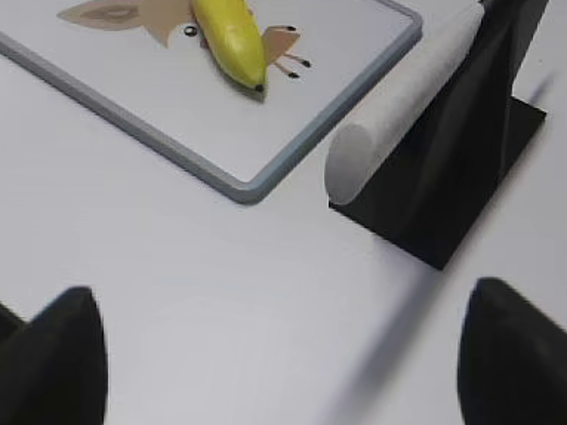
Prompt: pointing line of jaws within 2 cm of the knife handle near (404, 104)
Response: No

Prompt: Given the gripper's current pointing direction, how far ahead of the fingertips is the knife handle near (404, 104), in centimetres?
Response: Looks like 17.4 cm.

